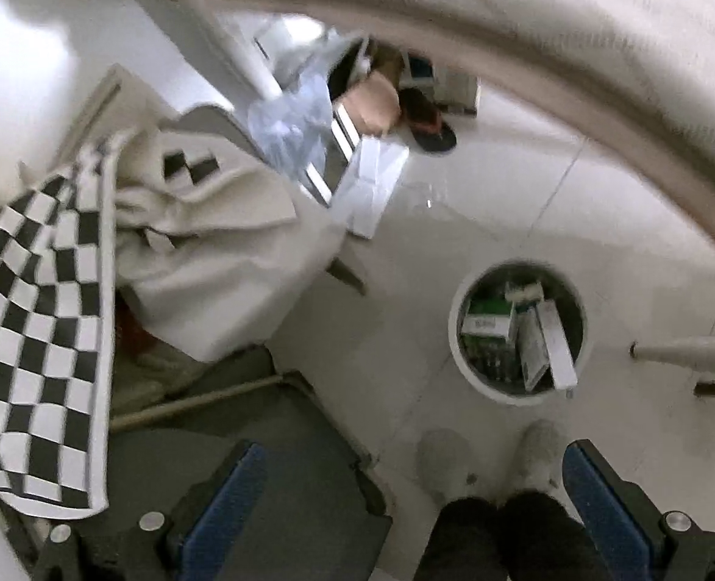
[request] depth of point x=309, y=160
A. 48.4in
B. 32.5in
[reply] B.
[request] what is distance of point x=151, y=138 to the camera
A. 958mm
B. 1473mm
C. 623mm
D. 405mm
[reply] D.
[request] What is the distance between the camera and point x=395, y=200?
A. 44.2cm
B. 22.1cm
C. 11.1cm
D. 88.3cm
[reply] D.
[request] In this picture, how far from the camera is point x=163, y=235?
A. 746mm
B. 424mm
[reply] B.
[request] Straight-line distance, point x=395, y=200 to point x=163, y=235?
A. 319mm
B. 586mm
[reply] B.
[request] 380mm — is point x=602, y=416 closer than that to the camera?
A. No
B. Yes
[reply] A.
